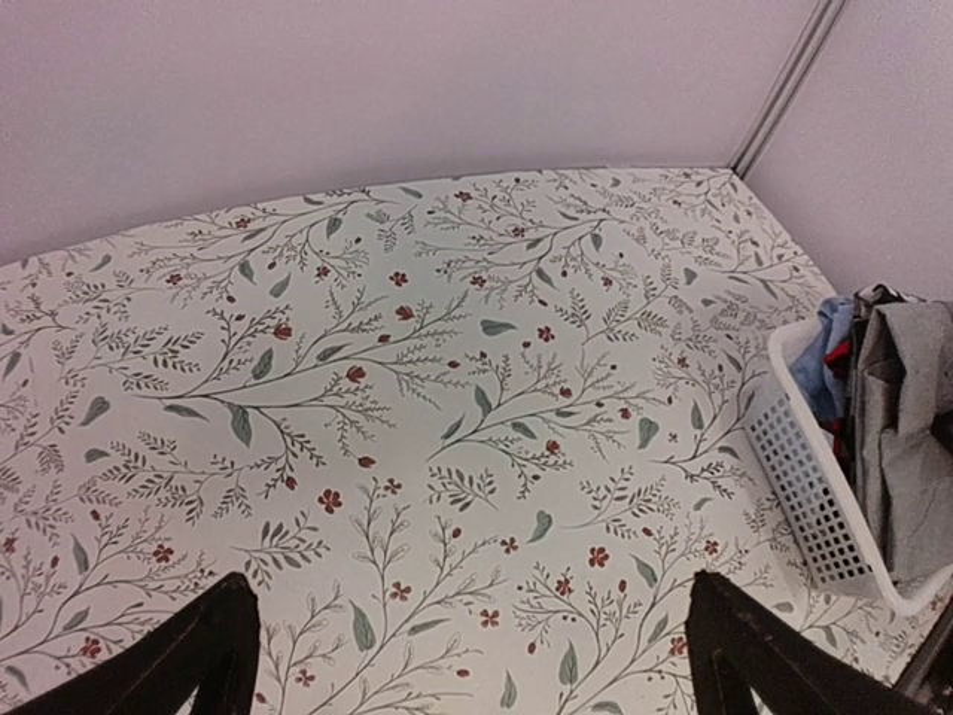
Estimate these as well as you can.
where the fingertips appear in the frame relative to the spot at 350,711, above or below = above
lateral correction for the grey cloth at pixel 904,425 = right
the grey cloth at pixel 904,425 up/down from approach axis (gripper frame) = 8.8 cm down
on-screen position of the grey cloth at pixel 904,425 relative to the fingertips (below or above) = above
